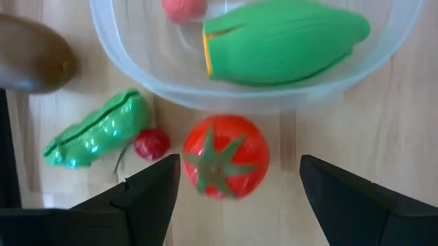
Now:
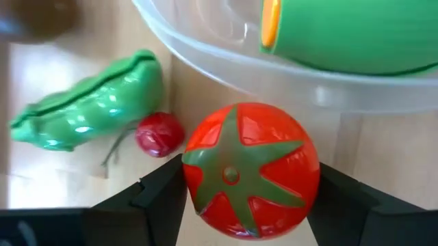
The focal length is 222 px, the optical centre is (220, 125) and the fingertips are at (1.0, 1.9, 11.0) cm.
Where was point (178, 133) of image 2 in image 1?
[164, 140]
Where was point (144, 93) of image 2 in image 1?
[135, 117]
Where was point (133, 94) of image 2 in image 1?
[128, 119]
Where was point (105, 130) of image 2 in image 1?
[111, 147]
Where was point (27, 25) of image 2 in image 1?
[43, 81]
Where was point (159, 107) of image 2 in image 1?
[148, 125]
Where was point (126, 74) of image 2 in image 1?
[121, 106]
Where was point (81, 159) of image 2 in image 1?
[97, 171]
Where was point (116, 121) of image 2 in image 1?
[118, 139]
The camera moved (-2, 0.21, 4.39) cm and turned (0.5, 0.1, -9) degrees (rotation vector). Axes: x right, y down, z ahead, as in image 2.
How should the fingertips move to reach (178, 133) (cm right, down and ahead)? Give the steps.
Same point in image 1: (164, 140)
Lens distortion: small
With the camera's turn undone = (164, 140) rotated by (-0.5, -0.1, 9) degrees = (162, 133)
Parallax in x = 162 - 178 = -16 px
Pixels from centre = 162 - 220 = -58 px
Depth = (focal length * move right - pixels from centre * move ahead) / parallax = (222 * (-2) - (-58) * 4.39) / (-16) = (-444 - (-254.62)) / (-16) = -189.38 / (-16) = 11.8 cm
Right of the camera = (x - centre x) * depth / focal length = (178 - 220) * 11.8 / 222 = -2.2 cm
Down from the camera = (y - centre y) * depth / focal length = (133 - 125) * 11.8 / 222 = 0.4 cm
From the fingertips = (right, down, depth) - fingertips = (-2.2, 0.4, 11.8) - (1.0, 1.9, 11.0) = (-3.2, -1.5, 0.8) cm
If I closed now, would that point be between the fingertips? maybe
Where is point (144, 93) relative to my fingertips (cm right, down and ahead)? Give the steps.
Same point in image 1: (135, 117)
Lens distortion: small
With the camera's turn undone = (135, 117) rotated by (-0.5, -0.1, 9) degrees = (137, 106)
Parallax in y = 106 - 93 = 13 px
Pixels from centre = 106 - 125 = -19 px
Depth = (focal length * move down - pixels from centre * move ahead) / parallax = (222 * 0.21 - (-19) * 4.39) / 13 = (46.62 - (-83.41)) / 13 = 130.03 / 13 = 10.0 cm
Right of the camera = (x - centre x) * depth / focal length = (144 - 220) * 10.0 / 222 = -3.4 cm
Down from the camera = (y - centre y) * depth / focal length = (93 - 125) * 10.0 / 222 = -1.4 cm
From the fingertips = (right, down, depth) - fingertips = (-3.4, -1.4, 10.0) - (1.0, 1.9, 11.0) = (-4.4, -3.3, -1.0) cm
If I closed now, would that point be between the fingertips? no
